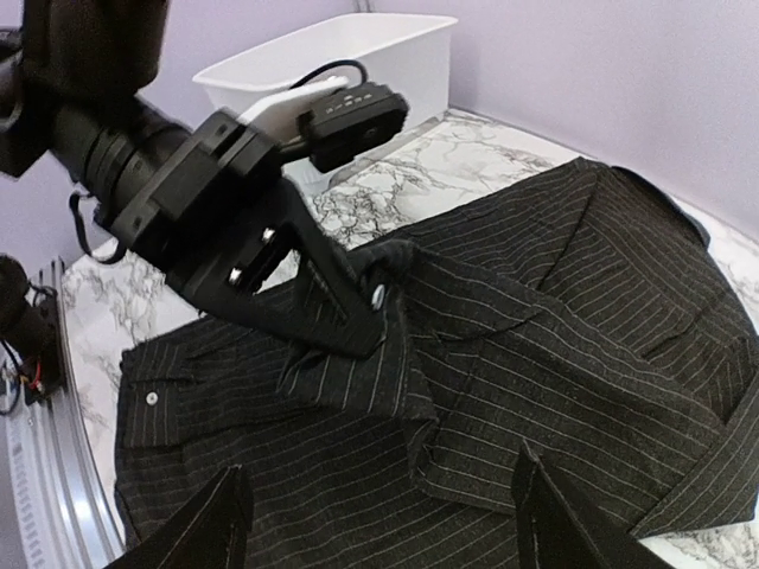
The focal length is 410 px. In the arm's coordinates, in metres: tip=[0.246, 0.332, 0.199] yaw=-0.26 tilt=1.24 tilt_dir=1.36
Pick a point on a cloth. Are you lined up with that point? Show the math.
Cloth: pixel (581, 251)
Spot straight below the gripper: (410, 559)
Offset right in the picture ≈ 0.195 m
Offset up in the picture ≈ 0.257 m
Picture right, in the arm's axes = (cos(yaw), sin(yaw)) = (cos(-0.26), sin(-0.26)) = (0.966, -0.257)
Picture up, in the arm's axes = (-sin(yaw), cos(yaw)) = (0.257, 0.966)
Move = offset right × picture right + offset up × picture up = 0.195 × (0.966, -0.257) + 0.257 × (0.257, 0.966) = (0.254, 0.198) m
Target = tip + move = (0.246, 0.332) + (0.254, 0.198) = (0.500, 0.530) m
Distance to move = √(0.254² + 0.198²) = 0.322 m
Lined up (within 0.02 m)? 0.322 ≥ 0.02, so no
